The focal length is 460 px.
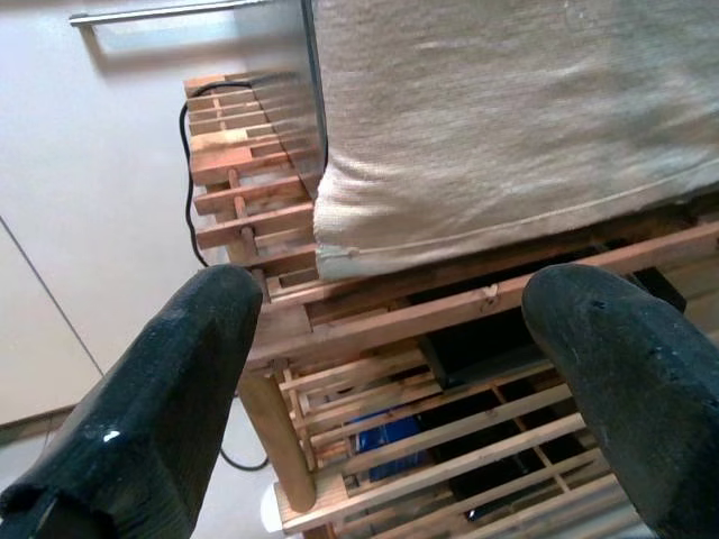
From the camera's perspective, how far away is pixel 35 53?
0.52m

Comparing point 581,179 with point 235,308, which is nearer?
point 235,308

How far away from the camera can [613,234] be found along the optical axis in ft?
0.89

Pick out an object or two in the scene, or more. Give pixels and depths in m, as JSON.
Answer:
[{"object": "wooden rack", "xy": [371, 304], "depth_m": 0.251}]

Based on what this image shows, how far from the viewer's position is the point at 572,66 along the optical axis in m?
0.19

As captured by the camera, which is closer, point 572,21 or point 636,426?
point 636,426

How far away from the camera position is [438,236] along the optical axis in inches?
8.70

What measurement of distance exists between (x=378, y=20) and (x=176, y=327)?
0.14m

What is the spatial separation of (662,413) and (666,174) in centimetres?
23.0

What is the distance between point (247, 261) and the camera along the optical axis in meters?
0.28

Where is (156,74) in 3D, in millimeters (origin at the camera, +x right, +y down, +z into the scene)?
(-256, -246, 566)

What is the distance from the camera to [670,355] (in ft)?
0.21

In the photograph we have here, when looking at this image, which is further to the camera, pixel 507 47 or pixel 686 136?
pixel 686 136

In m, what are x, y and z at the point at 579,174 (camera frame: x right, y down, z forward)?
(0.113, -0.046, 0.223)

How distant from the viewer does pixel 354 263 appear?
0.22 metres

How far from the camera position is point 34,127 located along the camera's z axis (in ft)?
1.84

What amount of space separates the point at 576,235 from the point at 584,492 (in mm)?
402

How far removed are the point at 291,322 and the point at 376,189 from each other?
8.4 cm
